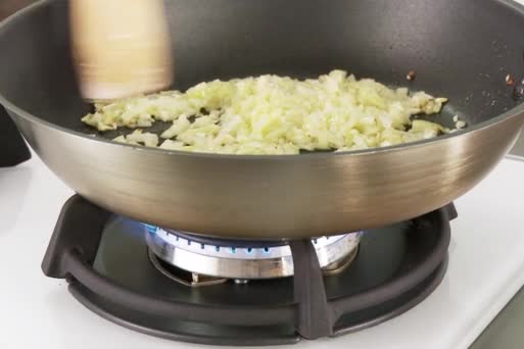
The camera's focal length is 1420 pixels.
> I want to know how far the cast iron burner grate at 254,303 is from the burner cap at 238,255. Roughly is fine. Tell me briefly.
They're about 27 mm apart.
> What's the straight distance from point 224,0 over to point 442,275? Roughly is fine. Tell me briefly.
292 mm
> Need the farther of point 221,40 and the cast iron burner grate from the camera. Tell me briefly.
Point 221,40, I'd say.
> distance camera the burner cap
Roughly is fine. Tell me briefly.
Estimated at 754 mm.
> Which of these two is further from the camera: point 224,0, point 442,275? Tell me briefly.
Point 224,0 is the more distant one.
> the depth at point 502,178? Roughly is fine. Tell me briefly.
I'd say 916 mm.
